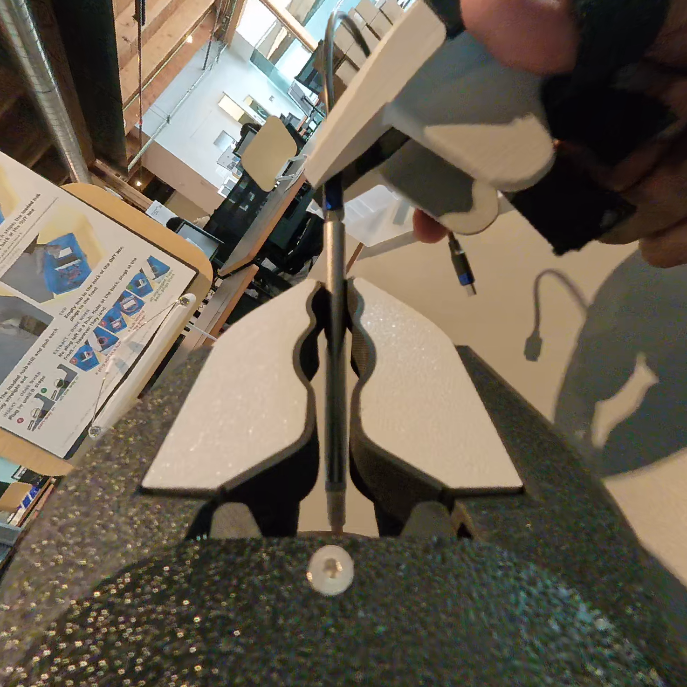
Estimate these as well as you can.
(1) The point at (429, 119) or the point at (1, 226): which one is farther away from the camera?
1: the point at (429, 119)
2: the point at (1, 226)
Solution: 2
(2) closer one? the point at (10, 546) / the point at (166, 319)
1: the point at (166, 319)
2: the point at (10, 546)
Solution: 1
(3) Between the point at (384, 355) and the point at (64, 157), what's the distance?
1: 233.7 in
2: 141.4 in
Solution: 1
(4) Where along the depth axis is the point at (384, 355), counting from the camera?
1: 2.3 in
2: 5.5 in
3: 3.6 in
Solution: 3
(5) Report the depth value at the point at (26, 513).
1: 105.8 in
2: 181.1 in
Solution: 2
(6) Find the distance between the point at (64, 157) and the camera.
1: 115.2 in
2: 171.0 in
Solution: 2
